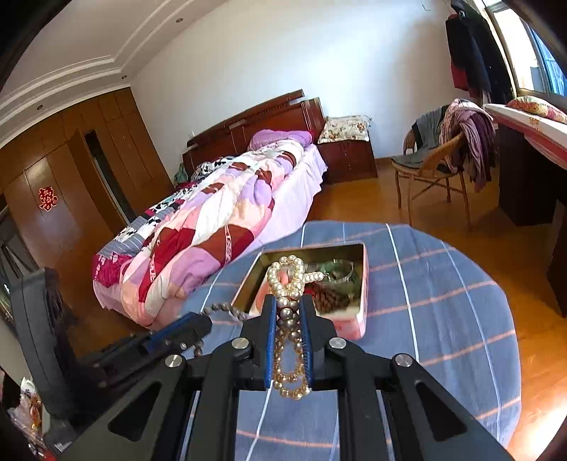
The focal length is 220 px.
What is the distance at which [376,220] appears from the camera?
1450mm

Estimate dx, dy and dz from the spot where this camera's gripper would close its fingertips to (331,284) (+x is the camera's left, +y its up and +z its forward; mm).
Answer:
(-65, -23, 177)

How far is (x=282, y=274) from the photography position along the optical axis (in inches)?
5.58

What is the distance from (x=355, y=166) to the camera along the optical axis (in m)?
1.964

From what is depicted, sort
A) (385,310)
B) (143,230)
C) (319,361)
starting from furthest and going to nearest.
1. (143,230)
2. (385,310)
3. (319,361)

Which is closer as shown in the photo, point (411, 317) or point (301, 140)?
point (411, 317)

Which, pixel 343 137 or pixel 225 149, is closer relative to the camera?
pixel 343 137

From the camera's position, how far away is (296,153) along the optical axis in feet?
5.261

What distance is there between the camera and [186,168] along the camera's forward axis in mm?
2761

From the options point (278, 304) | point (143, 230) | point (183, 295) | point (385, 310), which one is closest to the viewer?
point (278, 304)

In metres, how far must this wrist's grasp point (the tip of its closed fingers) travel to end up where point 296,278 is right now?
0.017

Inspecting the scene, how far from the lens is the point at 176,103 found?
2.396 m

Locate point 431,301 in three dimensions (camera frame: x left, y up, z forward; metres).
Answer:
(-0.199, -0.079, 0.241)

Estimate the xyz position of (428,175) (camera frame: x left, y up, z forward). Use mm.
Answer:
(-738, 351, 906)

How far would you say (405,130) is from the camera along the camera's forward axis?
1843 millimetres

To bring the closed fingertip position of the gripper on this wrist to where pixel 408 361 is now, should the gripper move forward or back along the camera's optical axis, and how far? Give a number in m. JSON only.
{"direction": "back", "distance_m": 0.069}

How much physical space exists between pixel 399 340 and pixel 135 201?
346.3cm

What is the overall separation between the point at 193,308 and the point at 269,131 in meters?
2.097

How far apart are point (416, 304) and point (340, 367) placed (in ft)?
0.812

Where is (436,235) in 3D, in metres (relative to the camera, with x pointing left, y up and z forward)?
(-0.916, 0.052, 1.095)

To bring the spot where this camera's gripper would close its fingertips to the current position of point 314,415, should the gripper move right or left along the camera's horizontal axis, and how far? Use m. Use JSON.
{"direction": "right", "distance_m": 0.032}

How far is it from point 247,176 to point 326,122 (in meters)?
1.354

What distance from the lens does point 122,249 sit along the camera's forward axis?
3.565 ft

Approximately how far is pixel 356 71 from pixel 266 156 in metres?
1.411

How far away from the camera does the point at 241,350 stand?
0.072 meters

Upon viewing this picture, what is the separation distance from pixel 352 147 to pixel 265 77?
4.295 ft
